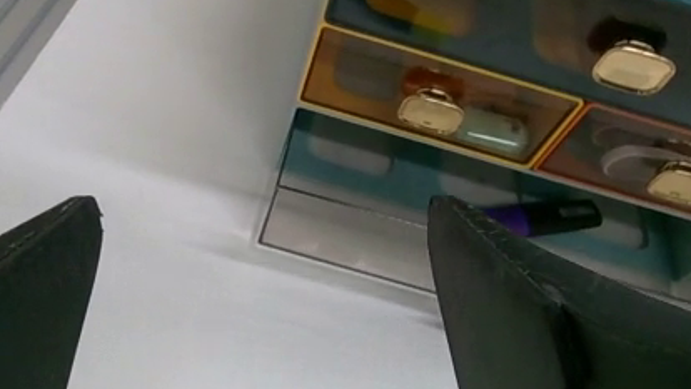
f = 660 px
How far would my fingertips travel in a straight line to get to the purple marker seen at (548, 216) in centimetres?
40.5 cm
